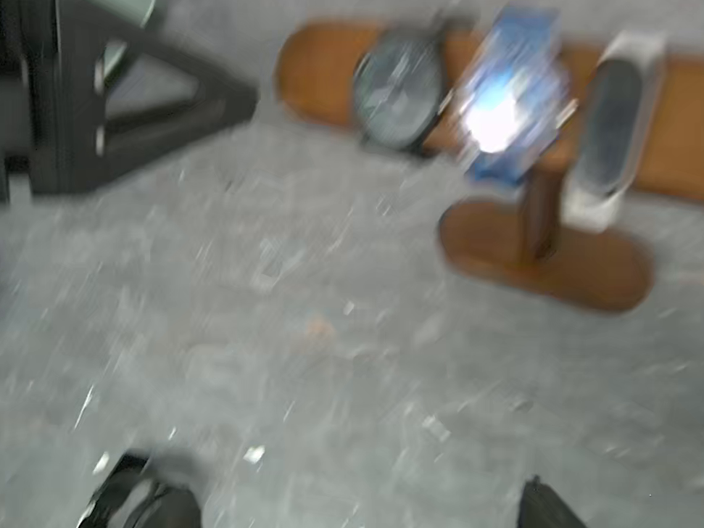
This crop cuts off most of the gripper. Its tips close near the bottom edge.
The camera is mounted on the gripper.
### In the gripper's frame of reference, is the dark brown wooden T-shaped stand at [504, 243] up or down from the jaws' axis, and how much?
down: 5 cm

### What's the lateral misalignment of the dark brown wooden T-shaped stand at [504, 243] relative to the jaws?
right: 9 cm

